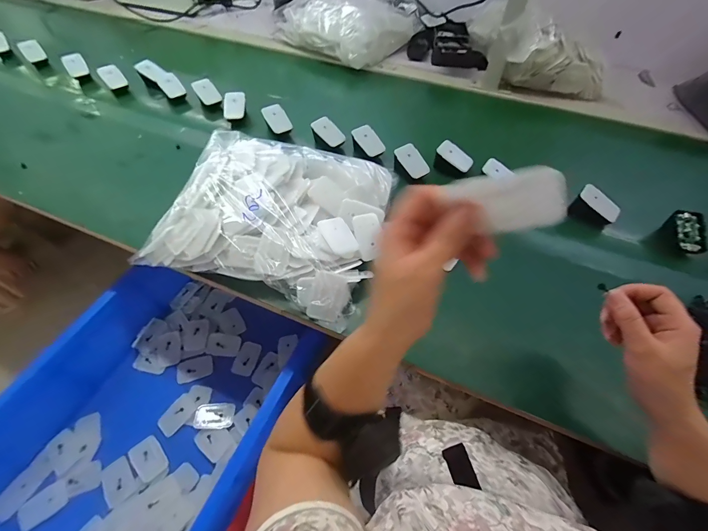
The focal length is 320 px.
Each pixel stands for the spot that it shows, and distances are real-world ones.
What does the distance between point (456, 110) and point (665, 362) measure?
0.691 meters

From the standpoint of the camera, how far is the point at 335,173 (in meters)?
0.527

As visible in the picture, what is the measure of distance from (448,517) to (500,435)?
261mm

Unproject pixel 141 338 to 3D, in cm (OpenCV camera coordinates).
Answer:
(-43.6, 14.9, 66.6)

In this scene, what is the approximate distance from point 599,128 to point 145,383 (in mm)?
1077

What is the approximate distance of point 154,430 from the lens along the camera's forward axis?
586 mm

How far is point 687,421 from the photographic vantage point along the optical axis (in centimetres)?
28.6

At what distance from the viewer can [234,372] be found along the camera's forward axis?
651mm

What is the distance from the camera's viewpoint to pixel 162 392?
2.051 feet

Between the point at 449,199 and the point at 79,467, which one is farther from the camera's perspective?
the point at 79,467

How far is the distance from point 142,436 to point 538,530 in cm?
63.0

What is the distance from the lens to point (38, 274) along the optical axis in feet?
3.892

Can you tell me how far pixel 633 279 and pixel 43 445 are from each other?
966 mm

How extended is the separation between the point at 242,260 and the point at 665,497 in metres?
0.509

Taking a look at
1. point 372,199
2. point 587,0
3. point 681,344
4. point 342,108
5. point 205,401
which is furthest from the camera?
point 587,0

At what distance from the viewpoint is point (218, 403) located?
2.022 ft

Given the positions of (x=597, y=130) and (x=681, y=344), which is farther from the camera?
(x=597, y=130)

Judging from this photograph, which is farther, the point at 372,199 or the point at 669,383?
the point at 372,199

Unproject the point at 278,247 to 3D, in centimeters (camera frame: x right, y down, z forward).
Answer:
(-10.8, -2.6, 46.1)

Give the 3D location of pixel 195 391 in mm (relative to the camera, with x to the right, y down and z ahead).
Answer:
(-306, 243, 628)

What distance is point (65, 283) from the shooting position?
122.9cm

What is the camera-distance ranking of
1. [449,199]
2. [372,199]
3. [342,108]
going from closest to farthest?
1. [449,199]
2. [372,199]
3. [342,108]

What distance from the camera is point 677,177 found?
0.672m
